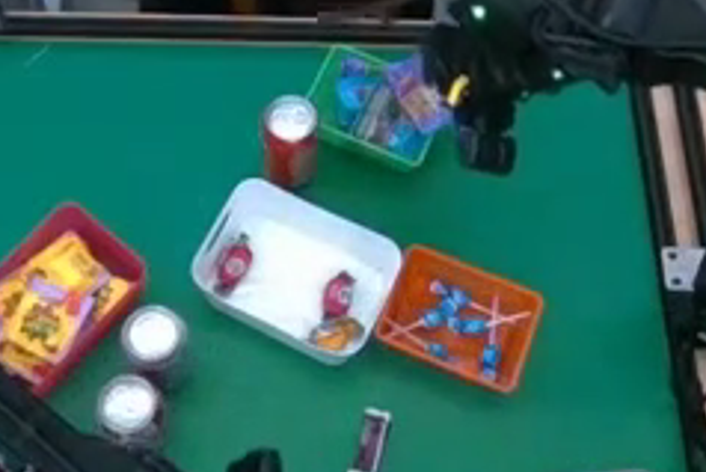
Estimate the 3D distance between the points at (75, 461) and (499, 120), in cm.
46.5
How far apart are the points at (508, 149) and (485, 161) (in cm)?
2.8
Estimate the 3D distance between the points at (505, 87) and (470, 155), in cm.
6.7
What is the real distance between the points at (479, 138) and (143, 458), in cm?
39.4
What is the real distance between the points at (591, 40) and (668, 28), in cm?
5.3
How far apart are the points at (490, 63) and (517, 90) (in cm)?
3.2
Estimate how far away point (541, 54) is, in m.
0.758
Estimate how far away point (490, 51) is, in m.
0.813
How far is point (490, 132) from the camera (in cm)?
84.1
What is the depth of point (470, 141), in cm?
83.6
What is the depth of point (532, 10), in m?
0.732
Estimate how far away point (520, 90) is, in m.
0.808
